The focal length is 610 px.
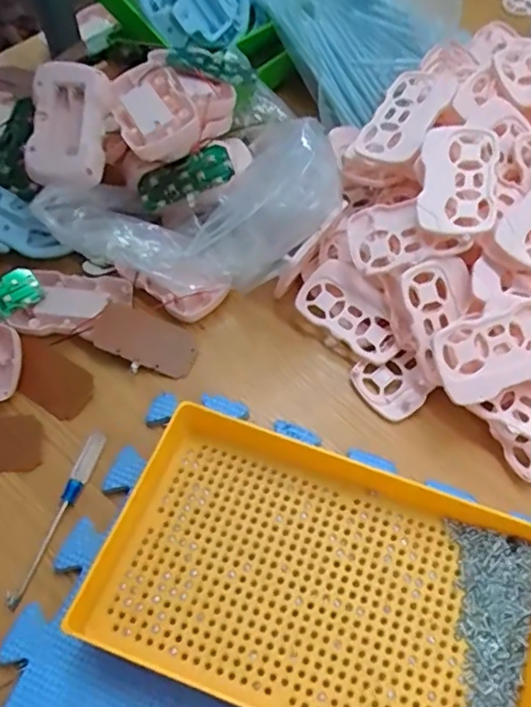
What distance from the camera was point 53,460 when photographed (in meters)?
0.414

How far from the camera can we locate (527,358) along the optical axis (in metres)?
0.395

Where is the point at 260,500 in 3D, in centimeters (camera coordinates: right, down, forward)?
(-0.3, 9.3, 37.9)

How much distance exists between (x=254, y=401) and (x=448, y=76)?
0.996ft

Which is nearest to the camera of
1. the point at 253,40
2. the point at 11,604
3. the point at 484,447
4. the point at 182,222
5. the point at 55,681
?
the point at 55,681

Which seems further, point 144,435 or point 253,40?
point 253,40

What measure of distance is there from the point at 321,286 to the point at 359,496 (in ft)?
0.545

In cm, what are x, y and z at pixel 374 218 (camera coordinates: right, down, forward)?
(8.1, -10.0, 45.4)

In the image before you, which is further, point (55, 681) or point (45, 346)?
point (45, 346)

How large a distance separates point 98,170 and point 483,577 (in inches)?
14.76

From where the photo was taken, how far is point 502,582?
0.345 metres

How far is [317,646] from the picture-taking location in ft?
1.087

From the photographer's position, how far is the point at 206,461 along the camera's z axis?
1.292ft

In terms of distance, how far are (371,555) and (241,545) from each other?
79 millimetres

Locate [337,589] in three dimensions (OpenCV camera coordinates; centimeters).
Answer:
(4.2, 13.8, 34.9)

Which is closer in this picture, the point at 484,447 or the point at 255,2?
the point at 484,447

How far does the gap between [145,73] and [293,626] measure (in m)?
0.402

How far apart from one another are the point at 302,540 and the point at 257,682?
0.082 m

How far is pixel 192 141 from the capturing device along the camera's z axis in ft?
1.507

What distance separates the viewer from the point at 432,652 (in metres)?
0.331

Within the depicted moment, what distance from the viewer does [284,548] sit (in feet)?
1.188

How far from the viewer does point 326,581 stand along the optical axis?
1.154 feet

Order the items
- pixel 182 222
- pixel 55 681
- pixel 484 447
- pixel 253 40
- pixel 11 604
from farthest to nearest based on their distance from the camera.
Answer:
pixel 253 40
pixel 182 222
pixel 484 447
pixel 11 604
pixel 55 681
